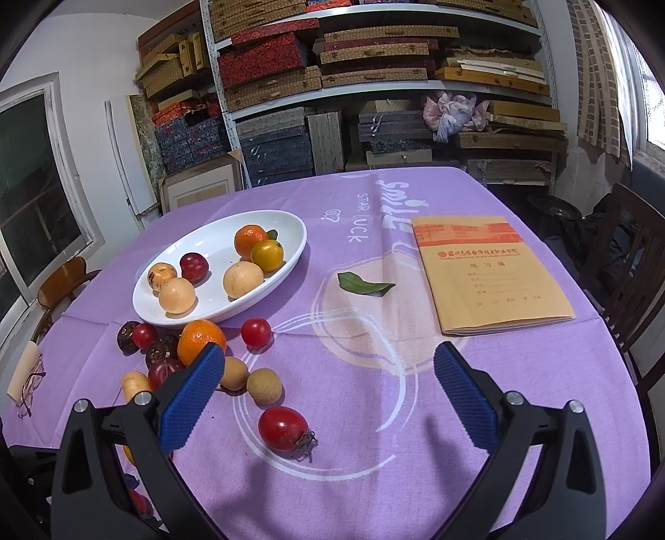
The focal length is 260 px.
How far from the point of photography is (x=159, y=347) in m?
0.207

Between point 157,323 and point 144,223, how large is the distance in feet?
5.123

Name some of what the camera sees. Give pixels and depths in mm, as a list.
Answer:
- green leaf (364, 285): 261 mm
- yellow exercise book (491, 274): 233 mm

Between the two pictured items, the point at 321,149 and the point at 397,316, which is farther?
the point at 321,149

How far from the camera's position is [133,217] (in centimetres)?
123.6

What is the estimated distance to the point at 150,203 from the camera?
4.442 ft

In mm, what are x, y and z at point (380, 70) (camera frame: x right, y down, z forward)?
(251, -986, 937)

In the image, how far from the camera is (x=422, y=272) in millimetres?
265

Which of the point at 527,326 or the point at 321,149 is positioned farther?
the point at 321,149

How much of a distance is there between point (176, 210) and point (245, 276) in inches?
26.90

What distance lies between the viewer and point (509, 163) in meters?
0.996

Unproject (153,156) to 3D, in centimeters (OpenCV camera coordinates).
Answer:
(-119.8, -79.6, 130.1)

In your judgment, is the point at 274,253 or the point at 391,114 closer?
the point at 274,253

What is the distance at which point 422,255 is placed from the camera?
0.939 feet

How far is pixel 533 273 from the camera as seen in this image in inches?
8.59

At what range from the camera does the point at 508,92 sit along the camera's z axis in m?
0.832

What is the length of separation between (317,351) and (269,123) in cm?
136.7

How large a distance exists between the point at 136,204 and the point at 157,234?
105.3 cm
